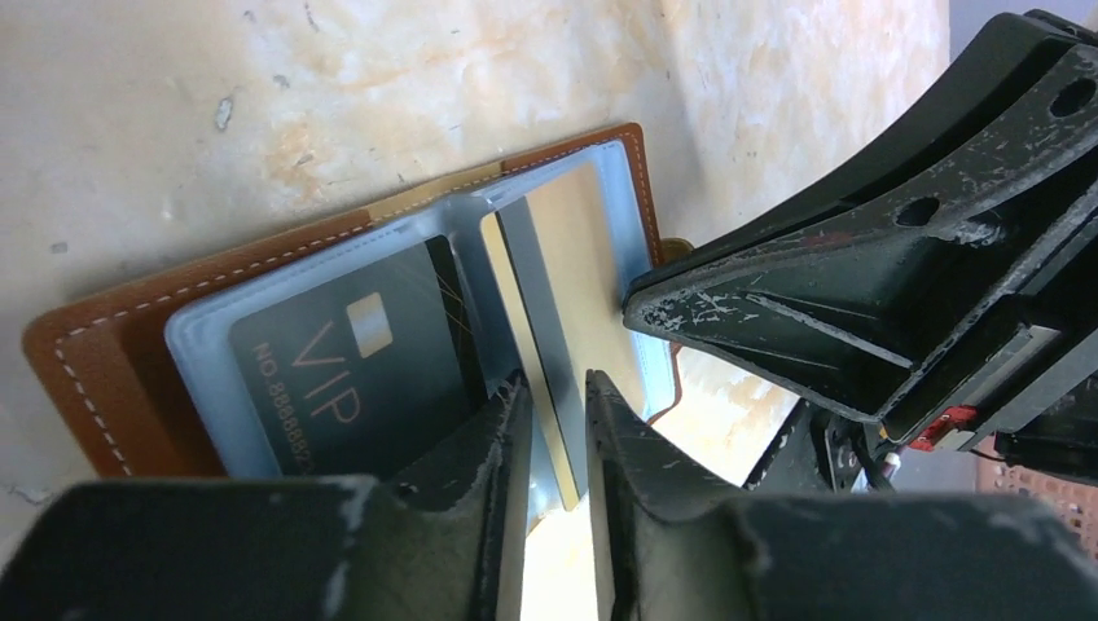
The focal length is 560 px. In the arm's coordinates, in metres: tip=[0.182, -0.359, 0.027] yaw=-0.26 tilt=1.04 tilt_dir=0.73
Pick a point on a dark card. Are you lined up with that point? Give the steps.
Dark card: at (356, 355)
Where the gripper would land, going straight down: (554, 382)
Error right in the picture ≈ -0.055 m
Error up in the picture ≈ 0.012 m
Picture right, in the arm's axes = (cos(yaw), sin(yaw)) = (cos(-0.26), sin(-0.26)) = (0.966, -0.257)
Picture up, in the arm's axes = (-sin(yaw), cos(yaw)) = (0.257, 0.966)
Move = error right · picture right + error up · picture up = -0.055 · (0.966, -0.257) + 0.012 · (0.257, 0.966) = (-0.050, 0.026) m
New position = tip + move = (0.182, -0.359) + (-0.050, 0.026) = (0.132, -0.333) m
Distance to move = √((-0.050)² + 0.026²) = 0.056 m
Lined up (within 0.02 m)? 0.056 ≥ 0.02, so no
